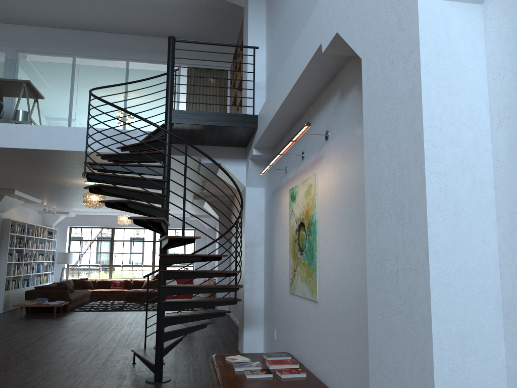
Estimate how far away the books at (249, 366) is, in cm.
410.7
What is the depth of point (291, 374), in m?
3.860
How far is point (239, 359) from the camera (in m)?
4.394
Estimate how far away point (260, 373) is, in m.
3.842
